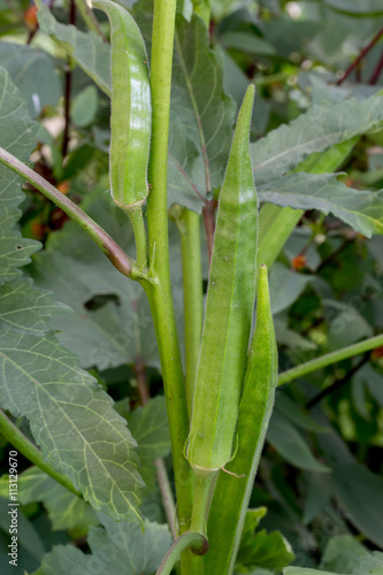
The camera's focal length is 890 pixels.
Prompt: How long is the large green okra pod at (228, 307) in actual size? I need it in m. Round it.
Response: It's about 0.15 metres long.

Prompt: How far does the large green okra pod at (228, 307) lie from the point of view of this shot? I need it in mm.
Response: Maybe 341 millimetres.

